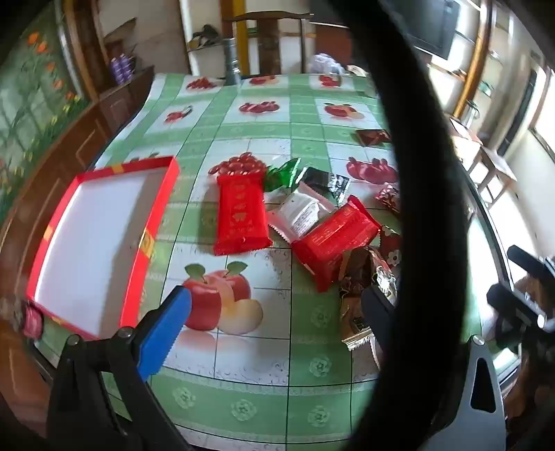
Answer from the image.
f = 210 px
What depth does the camera see the long red pack at? Answer in inches.

9.4

What depth does the camera see the green wrapper at? Answer in inches.

9.9

What depth does the camera see the red box at? Answer in inches.

9.0

How far apart are the red box at (93, 239) and the long red pack at (241, 211) in real space, point to point? Answer in inches.

9.1

3.7 inches wide hole, the long red pack pass or not
True or false?

true

